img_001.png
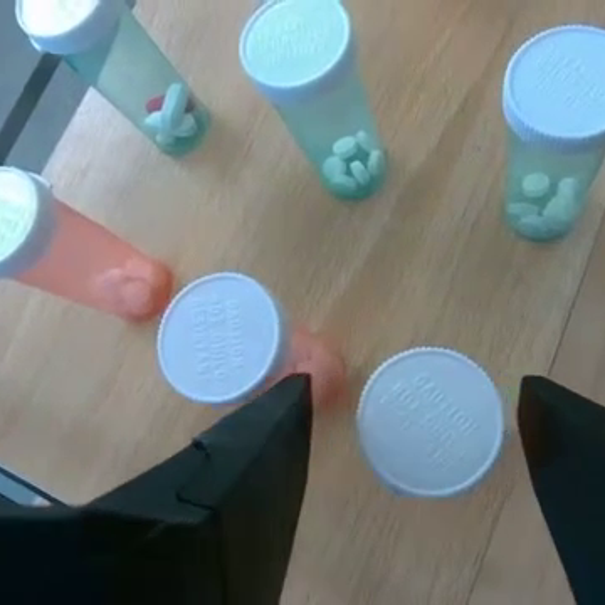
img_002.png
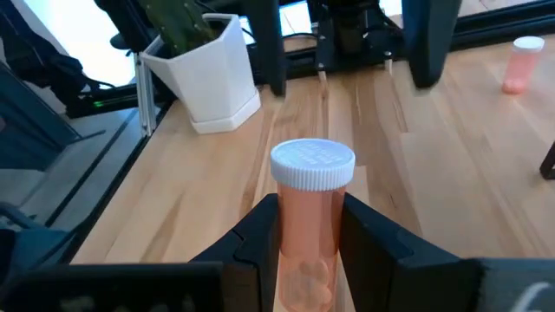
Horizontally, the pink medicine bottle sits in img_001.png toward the left.
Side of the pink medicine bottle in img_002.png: right.
